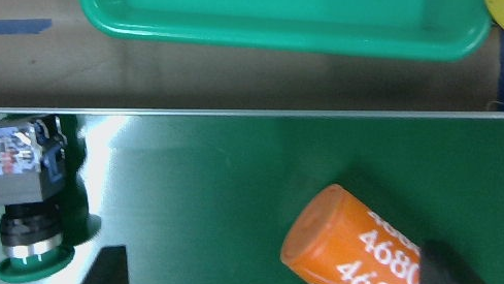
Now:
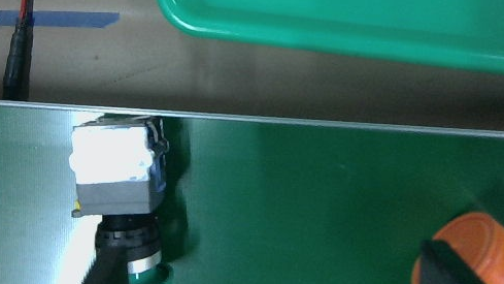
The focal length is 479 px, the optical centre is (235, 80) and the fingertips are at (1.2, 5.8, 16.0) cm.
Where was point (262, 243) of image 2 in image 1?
[153, 223]
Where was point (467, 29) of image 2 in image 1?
[362, 18]
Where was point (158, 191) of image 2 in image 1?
[52, 181]
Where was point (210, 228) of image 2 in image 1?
[106, 211]
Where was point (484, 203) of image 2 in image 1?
[348, 176]
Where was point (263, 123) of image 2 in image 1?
[150, 115]
